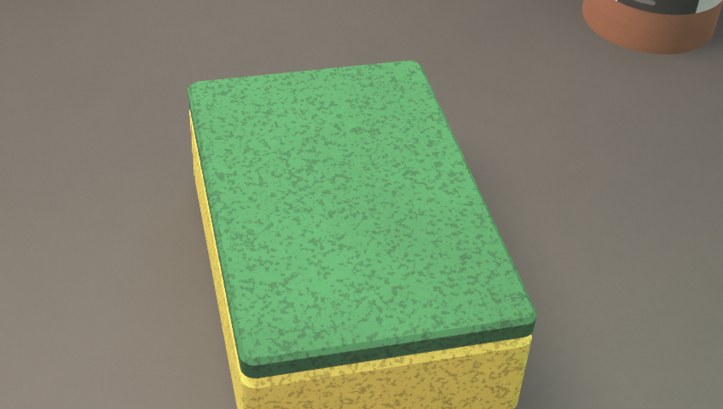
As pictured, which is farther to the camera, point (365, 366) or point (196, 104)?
point (196, 104)

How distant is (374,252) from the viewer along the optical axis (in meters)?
0.24

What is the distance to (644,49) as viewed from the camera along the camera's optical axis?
0.36 meters

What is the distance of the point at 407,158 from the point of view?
0.26 m

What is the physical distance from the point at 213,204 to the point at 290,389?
0.160 feet

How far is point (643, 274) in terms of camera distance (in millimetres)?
282

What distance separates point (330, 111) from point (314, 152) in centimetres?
1.7

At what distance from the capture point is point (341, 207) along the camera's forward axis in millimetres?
249

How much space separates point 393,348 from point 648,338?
0.251ft

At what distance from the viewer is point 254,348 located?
0.22 m

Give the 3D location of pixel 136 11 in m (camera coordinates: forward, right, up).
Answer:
(0.363, -0.074, 0.063)

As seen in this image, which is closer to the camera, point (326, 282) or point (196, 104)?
point (326, 282)

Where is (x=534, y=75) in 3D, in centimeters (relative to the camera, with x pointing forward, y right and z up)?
(34.5, 5.4, 4.0)

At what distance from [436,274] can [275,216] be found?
0.127 ft

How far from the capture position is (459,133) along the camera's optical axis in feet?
1.06

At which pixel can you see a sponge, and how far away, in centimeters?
[353, 245], 24.0 centimeters

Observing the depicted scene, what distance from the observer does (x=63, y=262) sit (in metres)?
0.28

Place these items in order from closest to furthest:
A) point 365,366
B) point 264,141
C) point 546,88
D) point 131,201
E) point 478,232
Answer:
point 365,366 < point 478,232 < point 264,141 < point 131,201 < point 546,88
